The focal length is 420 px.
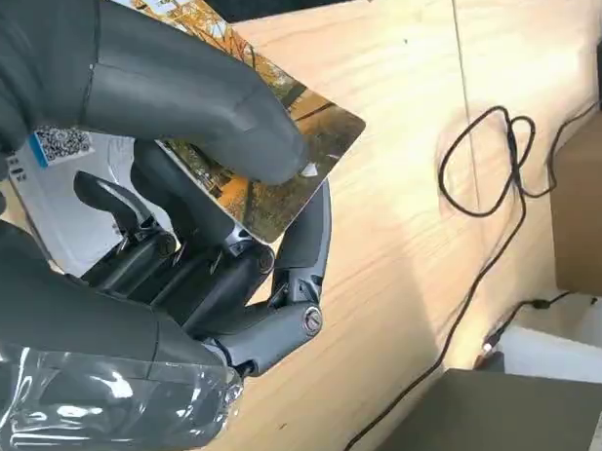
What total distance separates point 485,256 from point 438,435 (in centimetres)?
22.8

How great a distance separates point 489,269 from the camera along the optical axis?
20.53 inches

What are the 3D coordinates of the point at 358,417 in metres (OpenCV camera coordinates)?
(0.053, 0.178, 0.388)

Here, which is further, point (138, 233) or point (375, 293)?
point (375, 293)

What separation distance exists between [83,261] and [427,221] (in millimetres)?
319

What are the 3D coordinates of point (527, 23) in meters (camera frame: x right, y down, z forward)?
(0.274, -0.245, 0.516)

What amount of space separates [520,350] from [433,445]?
0.731 feet

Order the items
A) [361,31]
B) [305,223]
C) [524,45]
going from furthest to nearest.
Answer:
[524,45], [361,31], [305,223]

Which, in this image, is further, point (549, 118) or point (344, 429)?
point (549, 118)

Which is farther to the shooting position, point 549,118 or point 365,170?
point 549,118

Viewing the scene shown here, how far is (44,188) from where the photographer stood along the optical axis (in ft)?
0.627

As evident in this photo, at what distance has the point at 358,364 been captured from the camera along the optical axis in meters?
0.377

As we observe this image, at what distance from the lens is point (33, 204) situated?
0.190 meters

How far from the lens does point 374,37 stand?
0.345 metres

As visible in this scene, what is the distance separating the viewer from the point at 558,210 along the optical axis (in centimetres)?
64.1

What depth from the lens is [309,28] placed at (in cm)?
30.2

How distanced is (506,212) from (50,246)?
0.510 m

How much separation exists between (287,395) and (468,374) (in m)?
0.223

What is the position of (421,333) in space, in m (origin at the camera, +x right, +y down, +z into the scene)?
(0.125, 0.113, 0.439)

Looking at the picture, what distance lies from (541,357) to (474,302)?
102 millimetres

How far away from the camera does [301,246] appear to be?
0.137 meters

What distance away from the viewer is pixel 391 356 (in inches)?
16.10

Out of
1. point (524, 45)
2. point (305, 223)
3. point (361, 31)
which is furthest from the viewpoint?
point (524, 45)
